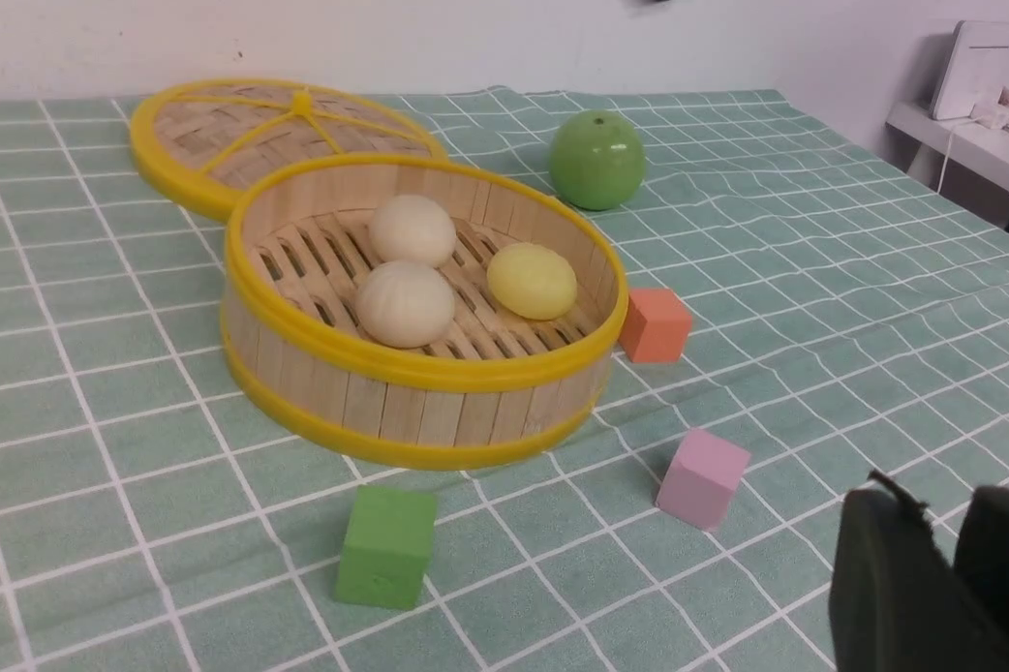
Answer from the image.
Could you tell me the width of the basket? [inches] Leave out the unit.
7.8

